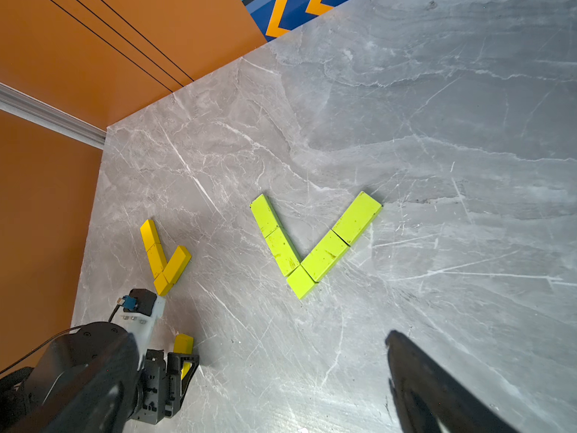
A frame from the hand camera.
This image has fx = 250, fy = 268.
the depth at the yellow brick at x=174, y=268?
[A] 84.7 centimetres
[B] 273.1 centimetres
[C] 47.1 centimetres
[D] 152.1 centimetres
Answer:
C
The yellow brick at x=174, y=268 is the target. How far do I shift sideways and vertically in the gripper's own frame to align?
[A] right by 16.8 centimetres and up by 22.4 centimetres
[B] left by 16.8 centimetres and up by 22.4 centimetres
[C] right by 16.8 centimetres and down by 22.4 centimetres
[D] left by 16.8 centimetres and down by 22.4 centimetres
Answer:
D
